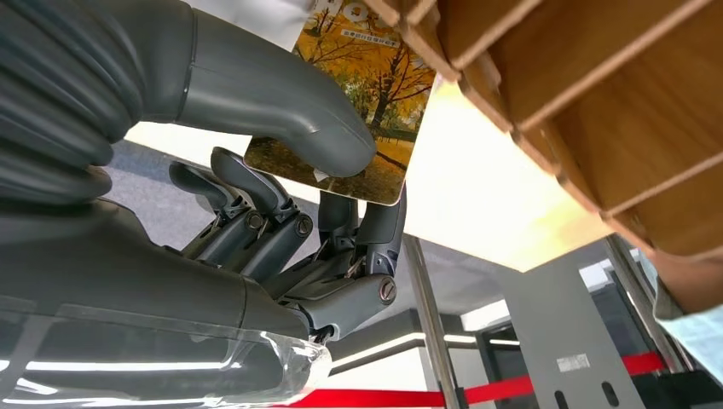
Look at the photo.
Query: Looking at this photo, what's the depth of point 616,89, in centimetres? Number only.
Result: 14.8
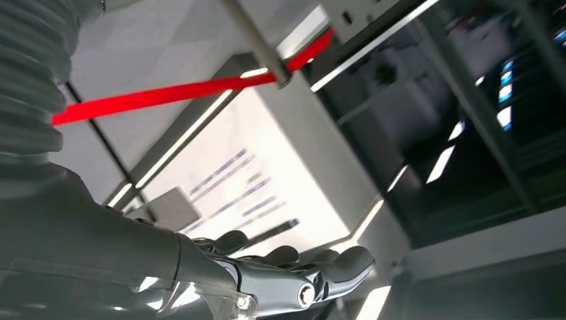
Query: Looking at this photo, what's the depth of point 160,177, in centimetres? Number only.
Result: 397.3
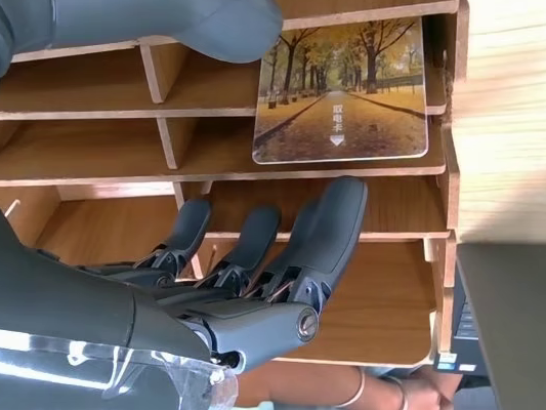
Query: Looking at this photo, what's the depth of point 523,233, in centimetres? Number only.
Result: 32.6
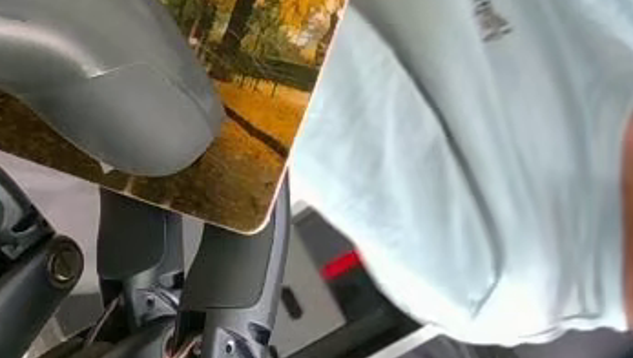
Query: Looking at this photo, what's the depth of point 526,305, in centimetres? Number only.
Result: 49.3
